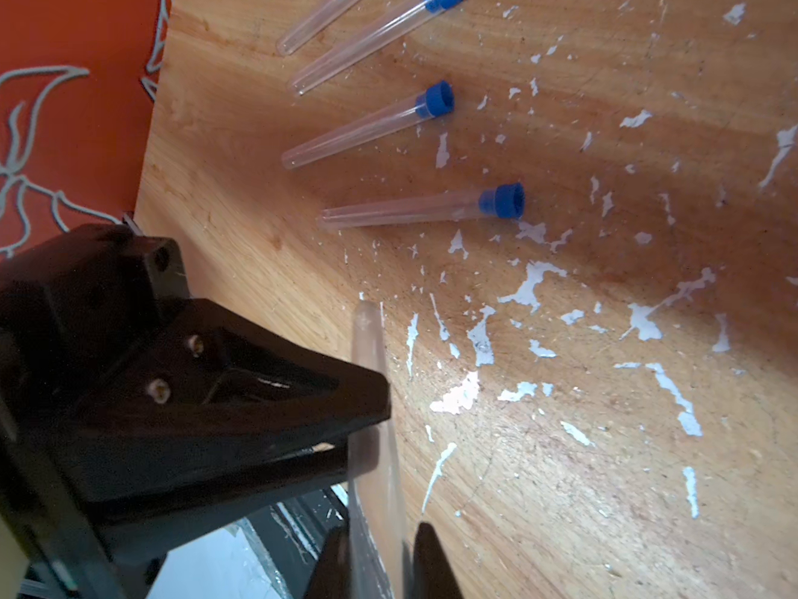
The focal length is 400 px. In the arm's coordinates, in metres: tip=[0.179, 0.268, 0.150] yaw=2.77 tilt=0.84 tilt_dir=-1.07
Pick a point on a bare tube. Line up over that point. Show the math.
Bare tube: at (330, 8)
Spot straight below the gripper: (566, 436)
Error right in the image ≈ -0.167 m
Error up in the image ≈ 0.278 m
Image right, in the arm's axes = (cos(yaw), sin(yaw)) = (cos(2.77), sin(2.77)) = (-0.932, 0.363)
Image up, in the arm's axes = (-sin(yaw), cos(yaw)) = (-0.363, -0.932)
Move = error right · image right + error up · image up = -0.167 · (-0.932, 0.363) + 0.278 · (-0.363, -0.932) = (0.055, -0.320) m
Target = tip + move = (0.179, 0.268) + (0.055, -0.320) = (0.234, -0.052) m
Distance to move = √(0.055² + (-0.320)²) = 0.325 m
Lined up before the move (within 0.02 m)? 0.325 ≥ 0.02, so no
